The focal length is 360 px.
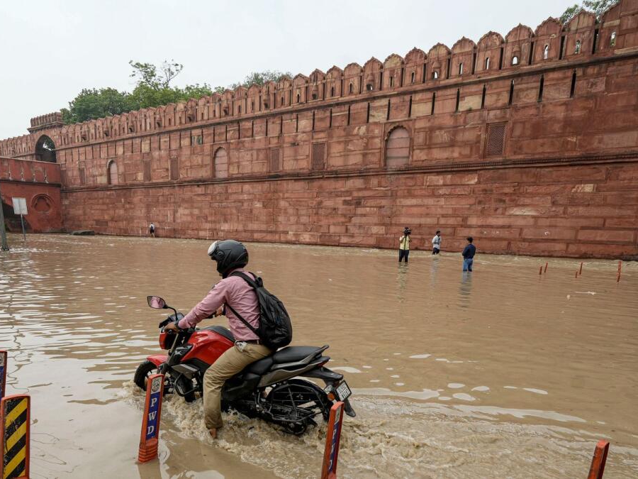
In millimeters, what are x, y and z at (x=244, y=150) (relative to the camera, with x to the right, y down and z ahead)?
(-4977, -5941, 23611)

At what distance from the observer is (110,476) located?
2.19 metres

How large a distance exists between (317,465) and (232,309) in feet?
3.95

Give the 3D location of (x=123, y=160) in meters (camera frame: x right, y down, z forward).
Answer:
(-16.31, -6.57, 28.85)

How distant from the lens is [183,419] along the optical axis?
2887mm

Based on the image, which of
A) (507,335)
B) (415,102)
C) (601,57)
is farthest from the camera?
(415,102)

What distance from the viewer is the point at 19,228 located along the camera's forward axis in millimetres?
31365

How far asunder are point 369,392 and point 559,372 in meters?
2.19

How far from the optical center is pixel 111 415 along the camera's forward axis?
287cm

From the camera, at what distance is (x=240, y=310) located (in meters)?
2.67

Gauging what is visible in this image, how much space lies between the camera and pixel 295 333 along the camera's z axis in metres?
5.09

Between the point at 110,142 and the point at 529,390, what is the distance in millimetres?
33847

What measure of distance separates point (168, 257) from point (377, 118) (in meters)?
13.1

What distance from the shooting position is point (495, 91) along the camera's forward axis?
17183mm

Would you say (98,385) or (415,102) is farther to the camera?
(415,102)

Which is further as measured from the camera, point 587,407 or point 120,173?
point 120,173

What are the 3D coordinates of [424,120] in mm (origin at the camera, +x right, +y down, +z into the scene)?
(5284, -6025, 18653)

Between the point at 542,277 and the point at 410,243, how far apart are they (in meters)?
8.20

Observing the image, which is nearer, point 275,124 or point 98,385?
point 98,385

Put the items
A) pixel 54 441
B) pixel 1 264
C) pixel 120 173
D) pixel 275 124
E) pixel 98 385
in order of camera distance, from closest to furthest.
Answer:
1. pixel 54 441
2. pixel 98 385
3. pixel 1 264
4. pixel 275 124
5. pixel 120 173

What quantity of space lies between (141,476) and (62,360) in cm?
238

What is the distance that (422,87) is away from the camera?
1853cm

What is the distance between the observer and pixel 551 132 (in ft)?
53.4
